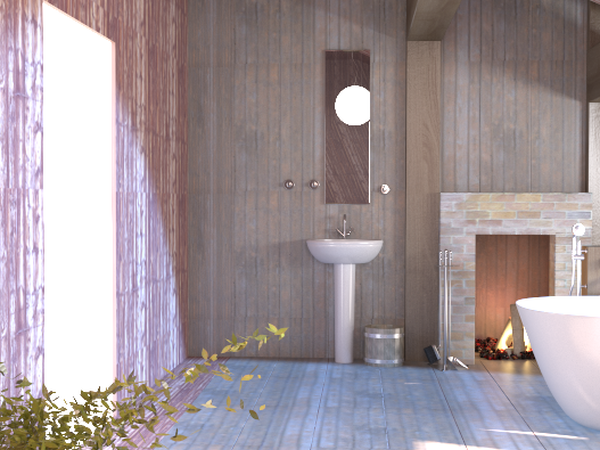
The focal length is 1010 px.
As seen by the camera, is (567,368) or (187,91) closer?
(567,368)

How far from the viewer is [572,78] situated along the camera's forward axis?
780cm

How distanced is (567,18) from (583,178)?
1.22m

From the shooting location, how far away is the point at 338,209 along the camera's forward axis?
312 inches

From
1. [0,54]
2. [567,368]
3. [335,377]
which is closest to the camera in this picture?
[0,54]

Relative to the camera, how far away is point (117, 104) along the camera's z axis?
5.82 m

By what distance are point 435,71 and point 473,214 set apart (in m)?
1.14

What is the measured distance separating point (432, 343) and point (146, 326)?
239cm

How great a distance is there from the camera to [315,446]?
511cm

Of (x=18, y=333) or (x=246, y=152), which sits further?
(x=246, y=152)

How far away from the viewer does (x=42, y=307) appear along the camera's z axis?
178 inches

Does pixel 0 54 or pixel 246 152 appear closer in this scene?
pixel 0 54

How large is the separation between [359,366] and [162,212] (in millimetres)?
1890

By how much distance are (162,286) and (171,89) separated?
145 cm

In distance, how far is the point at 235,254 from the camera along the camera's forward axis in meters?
7.99

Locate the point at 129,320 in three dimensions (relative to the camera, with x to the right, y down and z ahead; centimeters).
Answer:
(-104, 58, 611)

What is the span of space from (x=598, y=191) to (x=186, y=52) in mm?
3339

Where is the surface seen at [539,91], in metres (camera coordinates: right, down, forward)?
(1.83, -1.02, 7.82)

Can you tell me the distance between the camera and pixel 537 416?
585 cm

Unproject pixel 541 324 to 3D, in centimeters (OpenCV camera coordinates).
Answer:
(129, 53, 543)

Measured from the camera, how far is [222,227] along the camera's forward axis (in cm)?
799

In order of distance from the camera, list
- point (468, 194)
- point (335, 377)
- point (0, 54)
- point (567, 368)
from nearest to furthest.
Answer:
point (0, 54) < point (567, 368) < point (335, 377) < point (468, 194)

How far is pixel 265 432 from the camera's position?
5.40 metres
